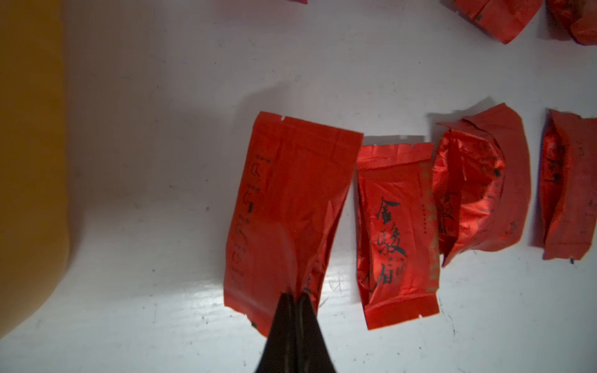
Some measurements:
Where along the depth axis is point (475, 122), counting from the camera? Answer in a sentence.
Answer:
It's about 0.132 metres away.
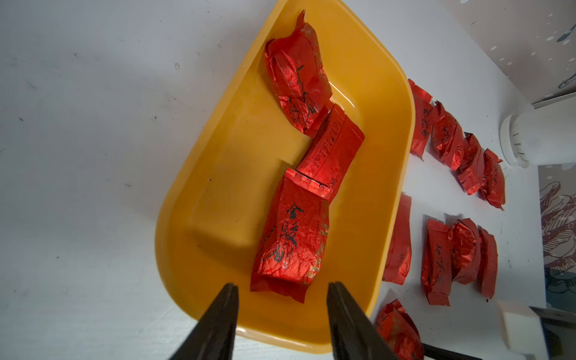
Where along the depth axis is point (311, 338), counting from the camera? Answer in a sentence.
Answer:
It's about 0.135 metres away.
